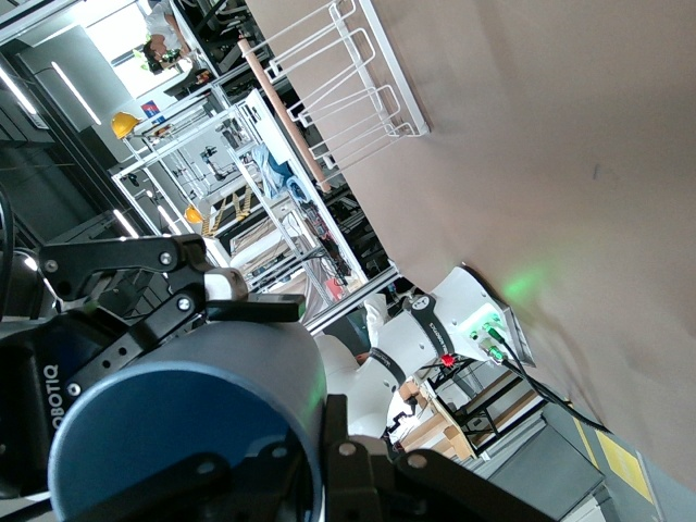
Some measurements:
farther item, the point at 308,458 vs the point at 166,306: the point at 166,306
the point at 148,323 camera range: 20.5 centimetres
nearest to cam (the point at 235,347|the point at 494,179): the point at 235,347
the point at 260,501 depth value: 8.9 centimetres
lens-to-point at 115,356 distance: 20.5 centimetres
line length the point at 235,347 to the point at 308,458: 4.2 centimetres
